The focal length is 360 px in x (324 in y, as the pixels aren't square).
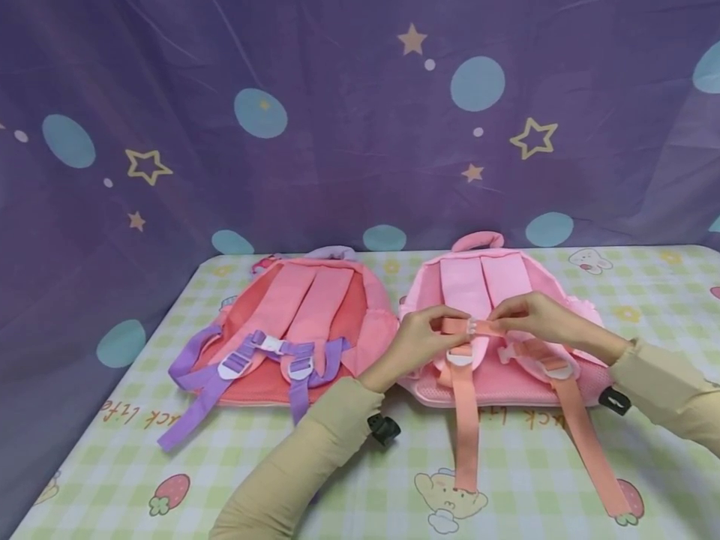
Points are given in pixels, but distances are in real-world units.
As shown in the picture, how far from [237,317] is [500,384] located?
40.0 cm

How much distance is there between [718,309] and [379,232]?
56.8 cm

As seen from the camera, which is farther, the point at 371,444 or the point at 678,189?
the point at 678,189

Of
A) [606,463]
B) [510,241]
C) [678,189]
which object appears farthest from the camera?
[510,241]

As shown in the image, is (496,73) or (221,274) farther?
(221,274)

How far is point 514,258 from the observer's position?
57.7cm

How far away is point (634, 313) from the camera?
0.516 metres

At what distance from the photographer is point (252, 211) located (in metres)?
0.680

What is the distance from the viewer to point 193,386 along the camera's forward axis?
49.5cm

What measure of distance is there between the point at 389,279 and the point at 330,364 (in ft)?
0.740

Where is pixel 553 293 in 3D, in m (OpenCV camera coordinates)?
(0.294, 0.040, 0.515)

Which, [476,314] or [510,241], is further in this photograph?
[510,241]

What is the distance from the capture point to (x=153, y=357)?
60.0cm

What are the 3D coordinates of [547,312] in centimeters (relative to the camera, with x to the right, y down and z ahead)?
(20.9, 5.2, 37.9)

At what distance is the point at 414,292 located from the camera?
0.567 meters

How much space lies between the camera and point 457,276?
0.565 meters

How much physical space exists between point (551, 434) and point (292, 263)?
49.3cm

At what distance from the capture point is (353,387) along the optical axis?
1.234 ft

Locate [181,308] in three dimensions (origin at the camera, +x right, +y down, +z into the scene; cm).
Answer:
(-31.8, 7.7, 68.0)

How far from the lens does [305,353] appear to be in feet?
1.693

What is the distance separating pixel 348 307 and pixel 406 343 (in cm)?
19.9

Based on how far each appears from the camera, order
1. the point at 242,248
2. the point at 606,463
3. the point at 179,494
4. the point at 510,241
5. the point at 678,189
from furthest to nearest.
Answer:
the point at 242,248, the point at 510,241, the point at 678,189, the point at 179,494, the point at 606,463

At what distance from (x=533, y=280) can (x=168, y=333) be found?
0.611 meters
